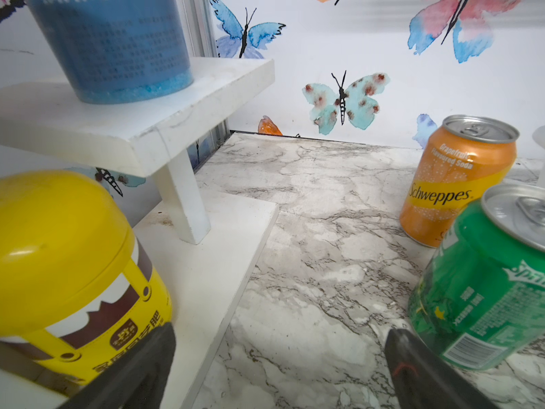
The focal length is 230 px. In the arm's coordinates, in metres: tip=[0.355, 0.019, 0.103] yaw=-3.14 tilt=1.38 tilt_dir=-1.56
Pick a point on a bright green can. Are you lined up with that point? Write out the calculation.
Bright green can: pixel (512, 274)
Spot straight below the gripper: (280, 408)
Offset right in the picture ≈ 0.112 m
Offset up in the picture ≈ 0.024 m
Picture right, in the arm's axes = (cos(yaw), sin(yaw)) = (cos(-3.14), sin(-3.14)) = (-1.000, -0.002)
Picture up, in the arm's axes = (-sin(yaw), cos(yaw)) = (0.002, -1.000)
Move = offset right × picture right + offset up × picture up = 0.112 × (-1.000, -0.002) + 0.024 × (0.002, -1.000) = (-0.112, -0.024) m
Target = tip + move = (0.355, 0.019) + (-0.112, -0.024) = (0.243, -0.005) m
Distance to move = √((-0.112)² + (-0.024)²) = 0.115 m
Lined up (within 0.02 m)? 0.115 ≥ 0.02, so no
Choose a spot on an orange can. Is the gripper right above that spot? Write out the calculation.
Orange can: pixel (469, 155)
Spot straight below the gripper: (280, 408)
Offset right in the picture ≈ 0.152 m
Offset up in the picture ≈ 0.124 m
Picture right, in the arm's axes = (cos(yaw), sin(yaw)) = (cos(-3.14), sin(-3.14)) = (-1.000, -0.002)
Picture up, in the arm's axes = (-sin(yaw), cos(yaw)) = (0.002, -1.000)
Move = offset right × picture right + offset up × picture up = 0.152 × (-1.000, -0.002) + 0.124 × (0.002, -1.000) = (-0.152, -0.124) m
Target = tip + move = (0.355, 0.019) + (-0.152, -0.124) = (0.203, -0.105) m
Distance to move = √((-0.152)² + (-0.124)²) = 0.196 m
Lined up (within 0.02 m)? 0.196 ≥ 0.02, so no
